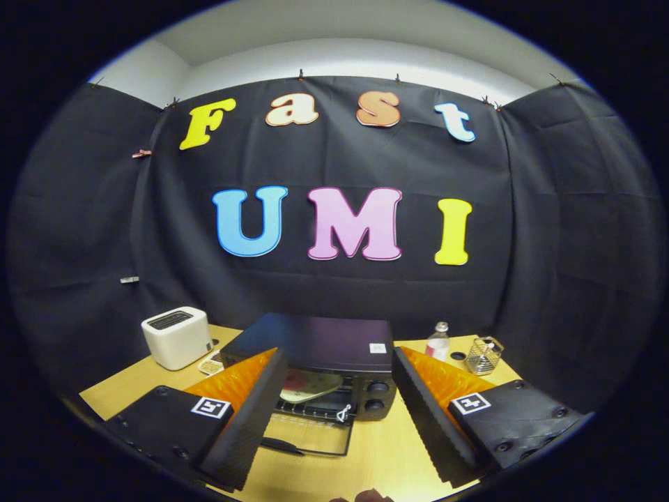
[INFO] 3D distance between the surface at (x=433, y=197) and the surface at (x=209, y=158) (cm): 97
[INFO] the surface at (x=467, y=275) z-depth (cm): 84
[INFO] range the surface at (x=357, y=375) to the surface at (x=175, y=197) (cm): 102
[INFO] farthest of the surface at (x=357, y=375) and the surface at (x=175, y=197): surface at (x=175, y=197)
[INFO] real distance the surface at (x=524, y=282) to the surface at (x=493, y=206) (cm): 42
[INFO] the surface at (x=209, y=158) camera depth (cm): 82
